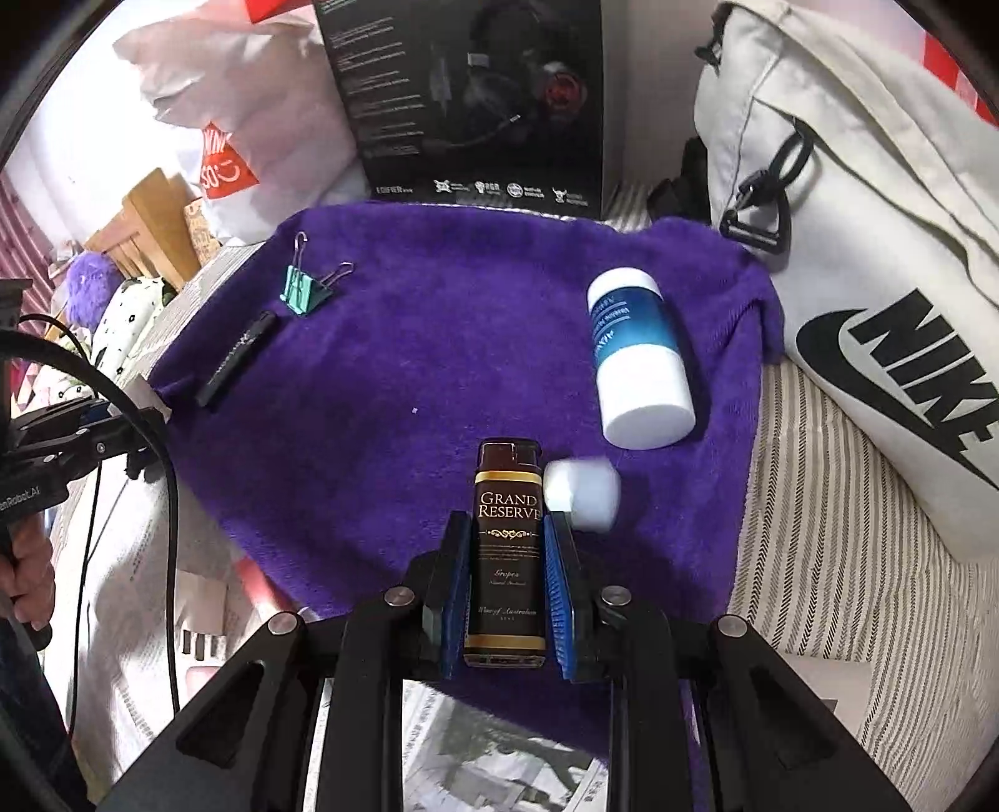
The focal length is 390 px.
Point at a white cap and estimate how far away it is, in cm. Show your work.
Location: (584, 494)
Endpoints: (544, 495), (620, 495)
Apparent size = 620 - 544 = 76 px
True size ≈ 2.6 cm
Distance = focal length × true size / apparent size = 390 × 2.6 / 76 = 13.3 cm
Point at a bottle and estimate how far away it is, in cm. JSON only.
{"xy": [637, 369], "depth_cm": 13.2}
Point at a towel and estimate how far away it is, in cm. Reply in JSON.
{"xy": [437, 375], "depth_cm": 18.2}
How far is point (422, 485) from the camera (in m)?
0.155
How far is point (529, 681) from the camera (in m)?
0.109
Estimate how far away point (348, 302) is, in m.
0.222
